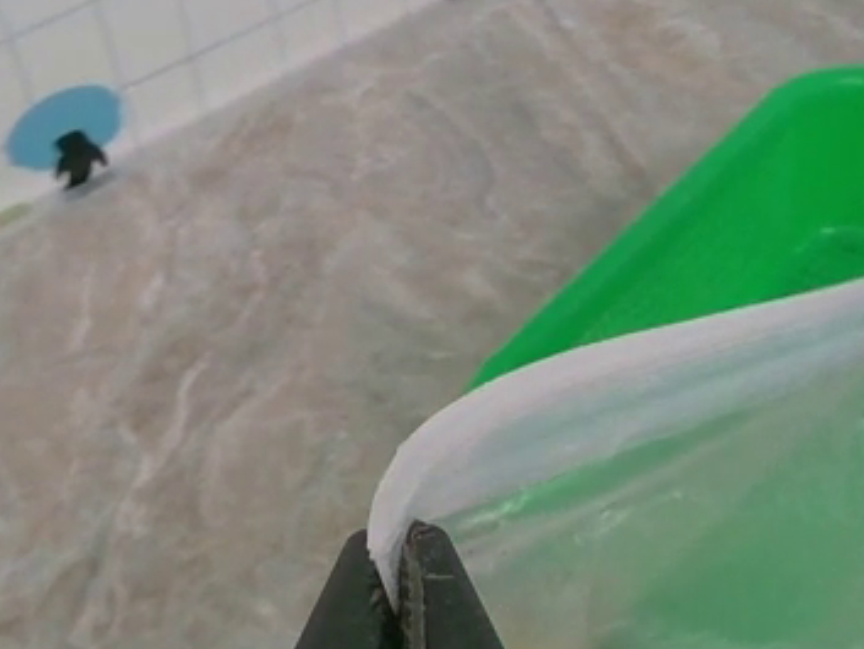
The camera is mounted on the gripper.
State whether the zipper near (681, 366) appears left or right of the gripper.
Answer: right
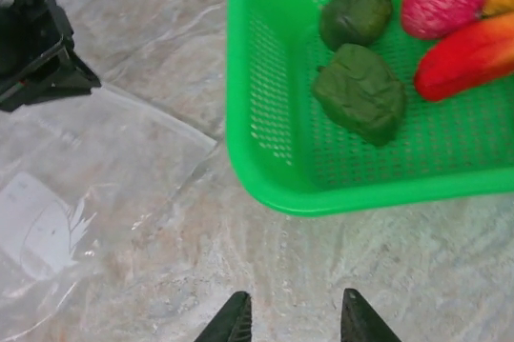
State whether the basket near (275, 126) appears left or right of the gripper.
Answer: left
